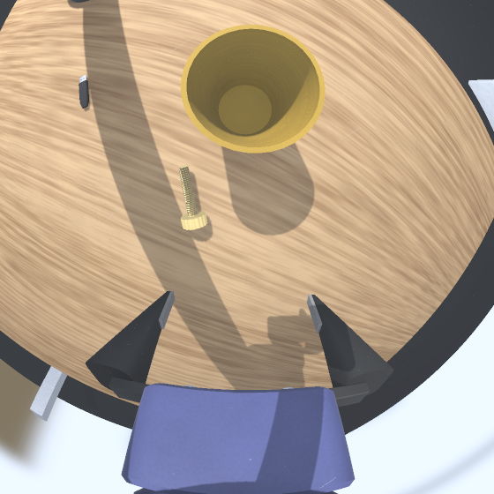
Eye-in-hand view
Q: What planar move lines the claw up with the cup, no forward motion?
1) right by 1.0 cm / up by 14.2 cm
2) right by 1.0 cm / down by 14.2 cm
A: 1
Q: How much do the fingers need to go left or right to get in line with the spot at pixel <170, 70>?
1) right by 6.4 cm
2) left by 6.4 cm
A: 2
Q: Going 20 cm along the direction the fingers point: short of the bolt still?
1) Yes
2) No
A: 2
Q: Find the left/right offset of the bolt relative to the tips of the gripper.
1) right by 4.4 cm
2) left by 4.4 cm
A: 2
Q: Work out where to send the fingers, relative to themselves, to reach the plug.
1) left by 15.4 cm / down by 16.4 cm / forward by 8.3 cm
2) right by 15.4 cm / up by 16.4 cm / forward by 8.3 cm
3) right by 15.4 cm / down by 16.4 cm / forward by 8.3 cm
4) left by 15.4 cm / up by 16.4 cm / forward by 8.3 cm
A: 4
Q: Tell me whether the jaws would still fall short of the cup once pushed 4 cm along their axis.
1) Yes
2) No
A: 1
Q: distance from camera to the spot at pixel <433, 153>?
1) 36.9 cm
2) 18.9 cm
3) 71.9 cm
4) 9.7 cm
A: 2
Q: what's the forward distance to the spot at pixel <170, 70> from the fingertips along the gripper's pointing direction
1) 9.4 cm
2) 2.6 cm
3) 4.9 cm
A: 1
